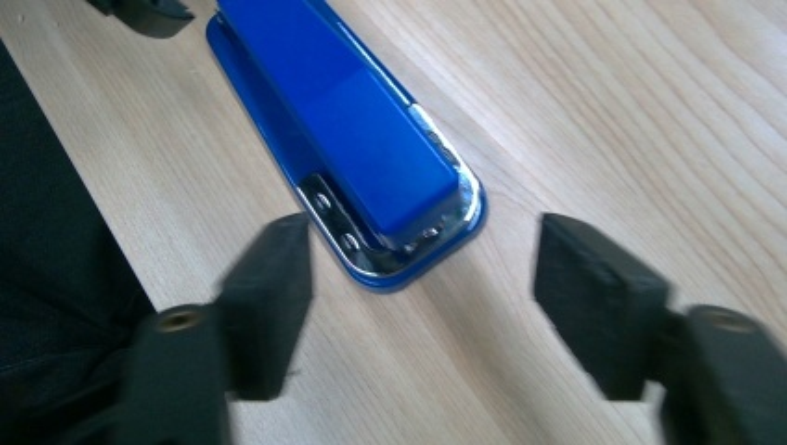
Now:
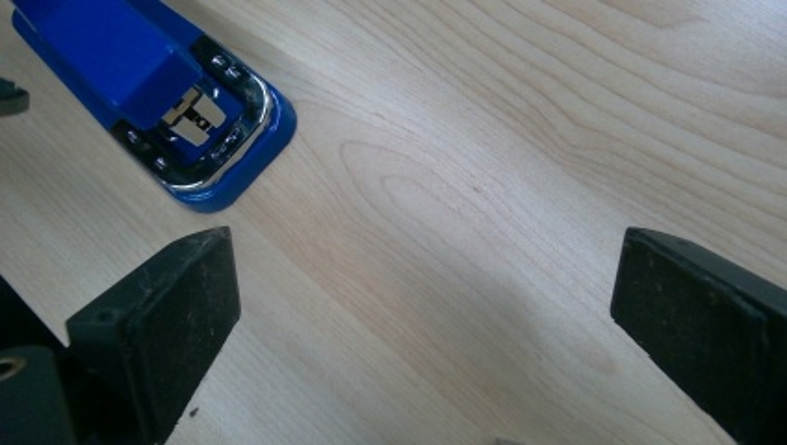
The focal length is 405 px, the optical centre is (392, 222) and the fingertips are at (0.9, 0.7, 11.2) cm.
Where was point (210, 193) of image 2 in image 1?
[386, 281]
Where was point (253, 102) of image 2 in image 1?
[462, 199]
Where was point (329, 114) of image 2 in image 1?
[524, 215]
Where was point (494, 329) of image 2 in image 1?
out of view
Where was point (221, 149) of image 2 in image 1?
[416, 242]
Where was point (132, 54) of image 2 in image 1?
[407, 173]
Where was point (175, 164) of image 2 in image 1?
[364, 246]
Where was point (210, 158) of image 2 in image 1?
[403, 250]
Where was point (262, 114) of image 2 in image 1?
[468, 212]
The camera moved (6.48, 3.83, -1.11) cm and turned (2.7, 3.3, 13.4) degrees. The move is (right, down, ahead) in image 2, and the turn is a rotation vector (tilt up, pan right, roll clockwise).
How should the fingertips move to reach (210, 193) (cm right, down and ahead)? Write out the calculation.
Match in image 1: (386, 281)
Lens distortion: small
Without the rotation = (386, 281) rotated by (-2.7, -3.3, -13.4) degrees = (379, 303)
Parallax in x = 379 - 210 = 169 px
Pixels from centre = 379 - 392 = -13 px
Depth = (focal length · move right - pixels from centre · move ahead) / parallax = (405 · 6.48 - (-13) · (-1.11)) / 169 = (2624.4 - 14.43) / 169 = 2609.97 / 169 = 15.4 cm
Right of the camera = (x - centre x) · depth / focal length = (210 - 392) · 15.4 / 405 = -6.9 cm
Down from the camera = (y - centre y) · depth / focal length = (193 - 222) · 15.4 / 405 = -1.1 cm
From the fingertips = (right, down, depth) - fingertips = (-6.9, -1.1, 15.4) - (0.9, 0.7, 11.2) = (-7.8, -1.8, 4.2) cm
If I closed now, would that point be between the fingertips? no
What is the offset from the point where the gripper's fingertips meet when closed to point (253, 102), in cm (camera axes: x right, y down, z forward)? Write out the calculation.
Match in image 1: (462, 199)
Lens distortion: small
Without the rotation = (462, 199) rotated by (-2.7, -3.3, -13.4) degrees = (433, 205)
Parallax in x = 433 - 253 = 180 px
Pixels from centre = 433 - 392 = 41 px
Depth = (focal length · move right - pixels from centre · move ahead) / parallax = (405 · 6.48 - 41 · (-1.11)) / 180 = (2624.4 - (-45.51)) / 180 = 2669.91 / 180 = 14.8 cm
Right of the camera = (x - centre x) · depth / focal length = (253 - 392) · 14.8 / 405 = -5.1 cm
Down from the camera = (y - centre y) · depth / focal length = (102 - 222) · 14.8 / 405 = -4.4 cm
From the fingertips = (right, down, depth) - fingertips = (-5.1, -4.4, 14.8) - (0.9, 0.7, 11.2) = (-6.0, -5.1, 3.6) cm
If I closed now, would that point be between the fingertips? no
